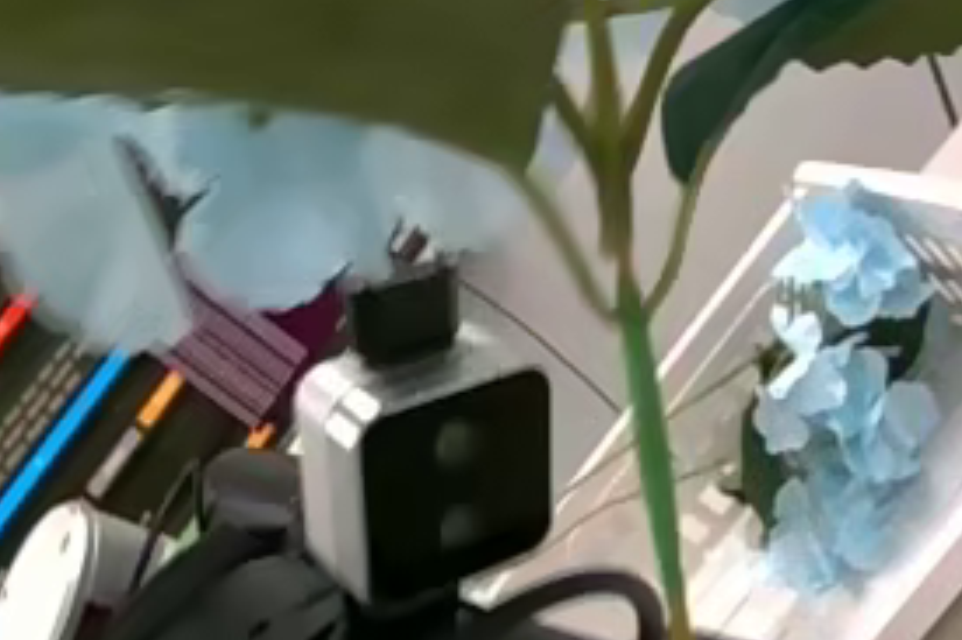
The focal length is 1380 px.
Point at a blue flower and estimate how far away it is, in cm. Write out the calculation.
Position in the image: (858, 267)
Edge pixels: (798, 216), (900, 317)
Apparent span = sqrt((900 - 798)**2 + (317 - 216)**2) = 144 px
Real span ~ 8.2 cm
Depth = focal length * real span / apparent span = 1380 * 8.2 / 144 = 78.6 cm
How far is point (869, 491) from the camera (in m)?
0.751
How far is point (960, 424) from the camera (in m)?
0.765
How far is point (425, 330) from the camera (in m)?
0.239
